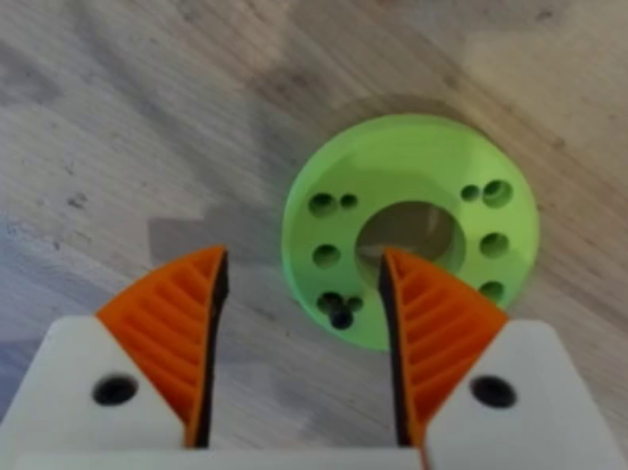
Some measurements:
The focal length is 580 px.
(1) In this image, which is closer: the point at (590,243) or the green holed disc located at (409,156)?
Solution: green holed disc located at (409,156)
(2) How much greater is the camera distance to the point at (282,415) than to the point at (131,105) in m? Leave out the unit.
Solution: 0.060
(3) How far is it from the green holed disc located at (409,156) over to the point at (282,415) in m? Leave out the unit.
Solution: 0.135
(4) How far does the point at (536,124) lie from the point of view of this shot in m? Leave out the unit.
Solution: 0.203
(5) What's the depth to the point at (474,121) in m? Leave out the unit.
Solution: 0.202
